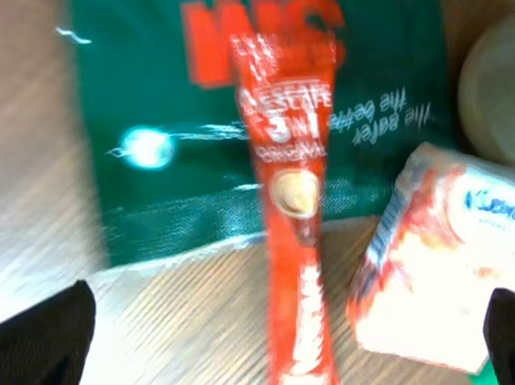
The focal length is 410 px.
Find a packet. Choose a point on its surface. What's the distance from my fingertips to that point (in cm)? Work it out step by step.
Where the fingertips would meet: at (288, 307), depth ≈ 9.5 cm
Packet: at (471, 222), depth ≈ 14.6 cm
Ahead = object depth - fingertip depth = 14.6 - 9.5 = 5.1 cm
Right of the fingertips ≈ 6.5 cm
Down from the fingertips ≈ -1.2 cm
Straight-line distance = √(ahead² + right² + down²) = √(5.1² + 6.5² + (-1.2)²) = 8.3 cm
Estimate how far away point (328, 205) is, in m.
0.175
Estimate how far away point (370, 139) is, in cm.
17.3
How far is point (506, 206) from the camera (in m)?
0.145
